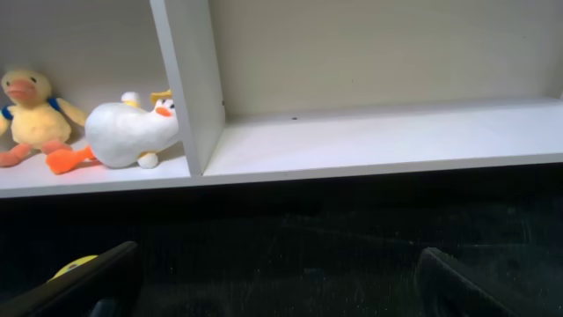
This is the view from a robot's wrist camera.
Q1. up or down, tool frame, gripper line to the white divider at (x=182, y=18), how far
A1. Up 0.064 meters

Q2. Give me the fingertip distance to the yellow plush duck at (x=33, y=114).
A2. 0.440 meters

Q3. How far apart sideways are the gripper tips and the white divider at (x=182, y=18), and in what direction?
A3. Left 0.102 meters

